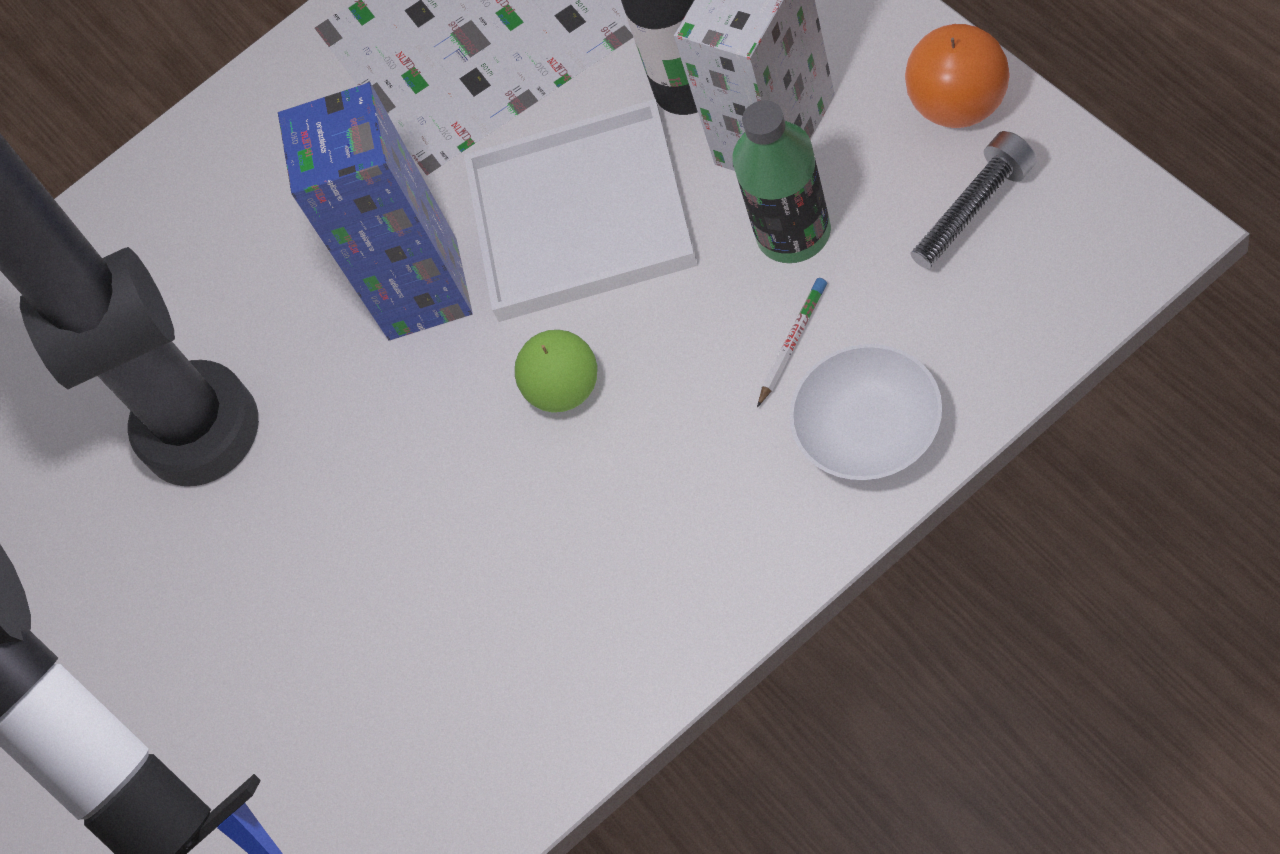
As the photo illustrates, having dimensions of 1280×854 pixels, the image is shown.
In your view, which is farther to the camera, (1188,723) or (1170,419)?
(1170,419)

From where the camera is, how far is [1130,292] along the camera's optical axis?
148.7cm

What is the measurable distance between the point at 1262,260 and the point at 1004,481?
402 mm

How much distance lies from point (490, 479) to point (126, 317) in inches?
11.90

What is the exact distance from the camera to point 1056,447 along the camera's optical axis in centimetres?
223.0

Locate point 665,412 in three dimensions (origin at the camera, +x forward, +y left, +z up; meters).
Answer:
(1.526, -0.020, 0.011)

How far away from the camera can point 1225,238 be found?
1491 mm

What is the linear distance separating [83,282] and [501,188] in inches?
15.68

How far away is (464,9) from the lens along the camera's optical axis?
175.1 cm

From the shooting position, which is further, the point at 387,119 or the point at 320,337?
the point at 320,337

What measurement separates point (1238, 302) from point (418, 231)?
3.767 feet

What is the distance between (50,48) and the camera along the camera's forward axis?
2.836m

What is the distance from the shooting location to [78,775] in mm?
1115

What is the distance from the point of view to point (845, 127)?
1.609 meters

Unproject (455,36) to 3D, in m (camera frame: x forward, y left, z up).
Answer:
(1.739, 0.162, 0.343)

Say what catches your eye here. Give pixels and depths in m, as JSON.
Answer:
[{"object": "bolt", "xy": [999, 168], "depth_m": 1.528}, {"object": "box", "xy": [753, 65], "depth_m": 1.456}]

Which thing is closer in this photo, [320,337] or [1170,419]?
[320,337]

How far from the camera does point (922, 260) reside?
151.3 cm
